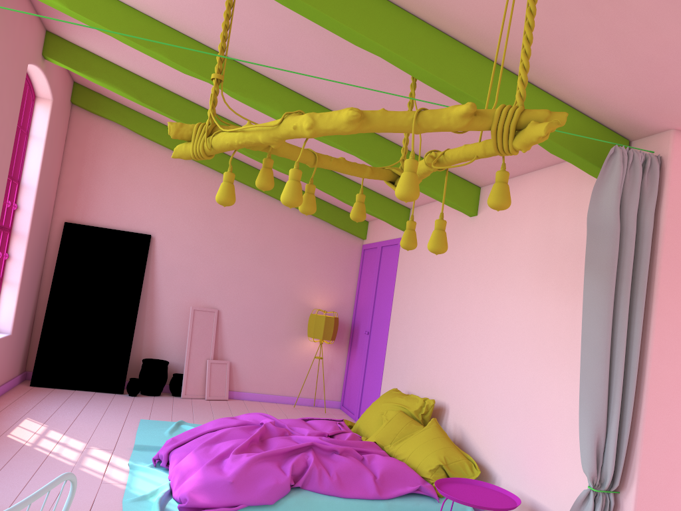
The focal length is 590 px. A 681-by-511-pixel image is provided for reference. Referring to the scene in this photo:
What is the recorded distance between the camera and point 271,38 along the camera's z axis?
14.7ft

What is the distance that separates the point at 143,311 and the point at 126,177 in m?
1.91

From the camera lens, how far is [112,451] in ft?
17.6

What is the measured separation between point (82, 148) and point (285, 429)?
5.31 m

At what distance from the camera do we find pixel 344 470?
4567 mm

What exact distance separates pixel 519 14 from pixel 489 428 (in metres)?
3.29

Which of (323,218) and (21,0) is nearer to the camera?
(21,0)

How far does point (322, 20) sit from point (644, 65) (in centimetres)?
175

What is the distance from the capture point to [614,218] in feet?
11.4

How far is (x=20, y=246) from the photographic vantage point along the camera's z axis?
7.08 meters

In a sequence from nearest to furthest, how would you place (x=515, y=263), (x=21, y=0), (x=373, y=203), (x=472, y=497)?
1. (x=472, y=497)
2. (x=515, y=263)
3. (x=21, y=0)
4. (x=373, y=203)

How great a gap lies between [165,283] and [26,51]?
3.60m

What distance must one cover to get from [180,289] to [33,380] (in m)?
2.21

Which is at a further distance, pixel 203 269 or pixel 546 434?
pixel 203 269

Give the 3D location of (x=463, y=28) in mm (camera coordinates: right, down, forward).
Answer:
(708, -1343, 3386)

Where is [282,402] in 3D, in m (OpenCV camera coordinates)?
(-0.88, 2.10, 8.88)

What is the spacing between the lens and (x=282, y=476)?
4.31m

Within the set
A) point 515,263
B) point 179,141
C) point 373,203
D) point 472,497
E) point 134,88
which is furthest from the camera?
point 179,141

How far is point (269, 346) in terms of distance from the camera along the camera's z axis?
887cm

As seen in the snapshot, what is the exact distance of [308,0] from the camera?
3288 millimetres

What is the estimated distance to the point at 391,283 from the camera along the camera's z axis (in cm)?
783

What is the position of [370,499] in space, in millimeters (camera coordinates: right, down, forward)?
(229, 1796, 4471)

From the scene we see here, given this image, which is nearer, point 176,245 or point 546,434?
point 546,434
